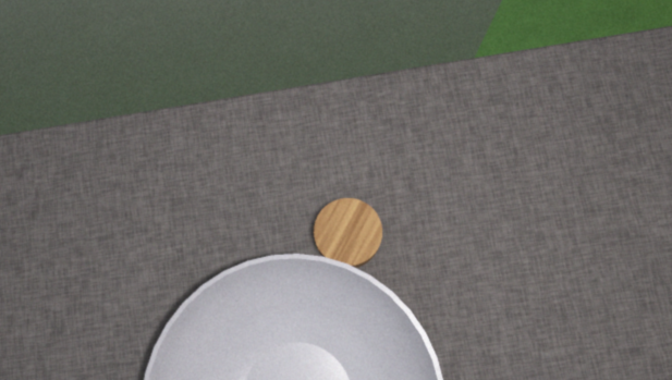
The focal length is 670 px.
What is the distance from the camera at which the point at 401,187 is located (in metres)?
0.51

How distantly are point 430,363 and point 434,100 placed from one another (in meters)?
0.20

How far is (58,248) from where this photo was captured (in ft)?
1.63

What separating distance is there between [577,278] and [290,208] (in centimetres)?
21.3

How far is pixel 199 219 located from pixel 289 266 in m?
0.09

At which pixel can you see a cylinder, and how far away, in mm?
[347, 232], 475 mm

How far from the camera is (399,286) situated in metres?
0.49

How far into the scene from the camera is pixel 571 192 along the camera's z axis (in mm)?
505

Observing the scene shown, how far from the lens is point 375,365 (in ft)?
1.53

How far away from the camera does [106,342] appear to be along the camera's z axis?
1.581 feet

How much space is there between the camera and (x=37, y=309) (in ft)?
1.60

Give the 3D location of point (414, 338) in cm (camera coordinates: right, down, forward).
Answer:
(5.0, 9.5, 43.8)

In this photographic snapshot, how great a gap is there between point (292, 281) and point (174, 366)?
0.10m

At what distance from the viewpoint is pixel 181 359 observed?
44.8 cm

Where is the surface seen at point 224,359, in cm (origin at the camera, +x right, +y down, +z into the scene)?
(-7.8, 11.9, 47.0)
